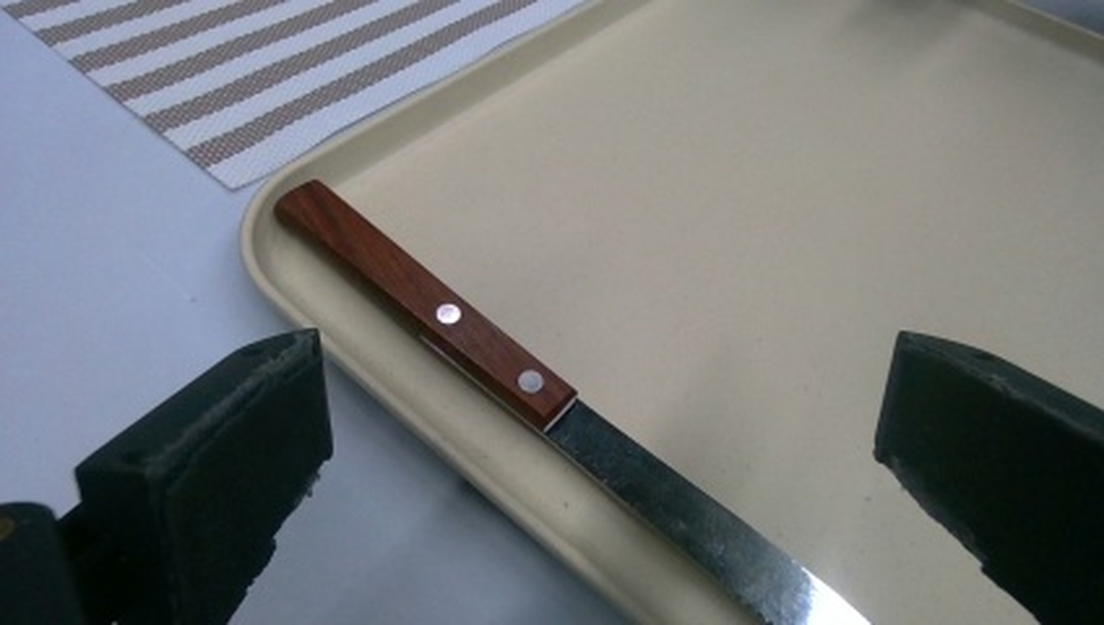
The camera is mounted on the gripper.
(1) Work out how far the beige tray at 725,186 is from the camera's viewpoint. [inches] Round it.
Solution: Around 8 in.
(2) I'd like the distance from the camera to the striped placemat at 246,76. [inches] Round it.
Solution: Around 8 in.
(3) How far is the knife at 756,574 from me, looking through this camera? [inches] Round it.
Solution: Around 5 in.
